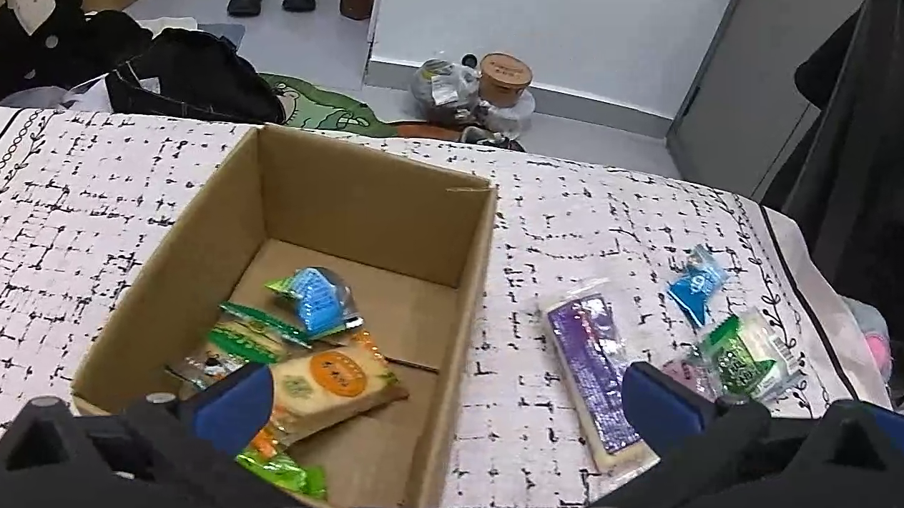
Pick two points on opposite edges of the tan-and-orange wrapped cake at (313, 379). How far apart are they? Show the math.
Physical size ≈ 4.0 cm
Opposite edges: (303, 355), (332, 425)
Size in pixels = √((332 − 303)² + (425 − 355)²) = 76 px
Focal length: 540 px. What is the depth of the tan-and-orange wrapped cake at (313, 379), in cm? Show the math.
Distance from the camera = focal length × physical size / size in pixels = 540 × 4.0 / 76 = 28.4 cm
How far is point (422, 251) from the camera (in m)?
0.354
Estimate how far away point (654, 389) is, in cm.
11.2
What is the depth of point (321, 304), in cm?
30.9
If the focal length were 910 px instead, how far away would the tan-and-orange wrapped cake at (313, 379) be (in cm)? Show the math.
Distance from the camera = focal length × physical size / size in pixels = 910 × 4.0 / 76 = 47.9 cm
